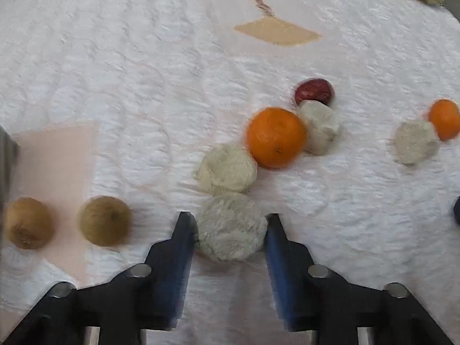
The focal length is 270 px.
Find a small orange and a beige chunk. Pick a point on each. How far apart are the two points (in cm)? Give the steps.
Small orange: pixel (275, 136), depth ≈ 13.1 cm
Beige chunk: pixel (415, 142), depth ≈ 14.4 cm
Difference in the image plane ≈ 9.9 cm
Depth difference = 14.4 − 13.1 = 1.3 cm
Distance = √(difference in the image plane² + depth difference²) = √(9.9² + 1.3²) = 10.0 cm
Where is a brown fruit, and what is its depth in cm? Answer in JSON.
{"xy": [29, 228], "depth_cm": 10.0}
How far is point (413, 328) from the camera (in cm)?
5.0
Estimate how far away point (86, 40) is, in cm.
19.1
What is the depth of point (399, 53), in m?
0.22
